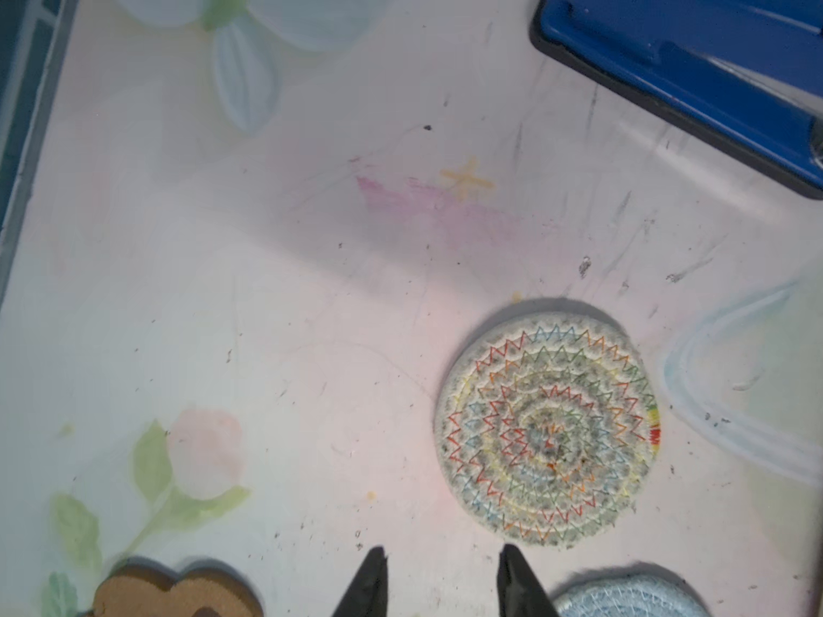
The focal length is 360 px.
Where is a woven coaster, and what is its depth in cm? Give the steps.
Location: (545, 426)
Endpoints: (508, 318), (583, 538)
Apparent size = √((583 − 508)² + (538 − 318)²) = 232 px
Real size ≈ 11.4 cm
Distance = focal length × real size ÷ apparent size = 360 × 11.4 ÷ 232 = 17.7 cm
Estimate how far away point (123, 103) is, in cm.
16.4
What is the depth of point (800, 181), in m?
0.16
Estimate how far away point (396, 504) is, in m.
0.19
